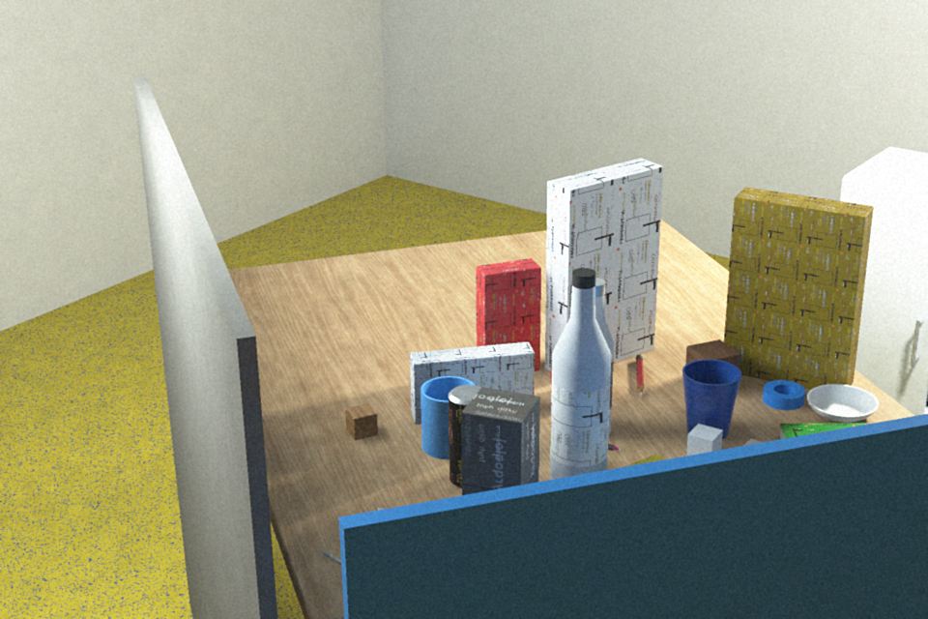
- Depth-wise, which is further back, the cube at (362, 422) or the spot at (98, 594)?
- The spot at (98, 594).
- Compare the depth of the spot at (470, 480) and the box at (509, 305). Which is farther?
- The box at (509, 305).
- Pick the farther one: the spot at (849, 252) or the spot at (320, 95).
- The spot at (320, 95).
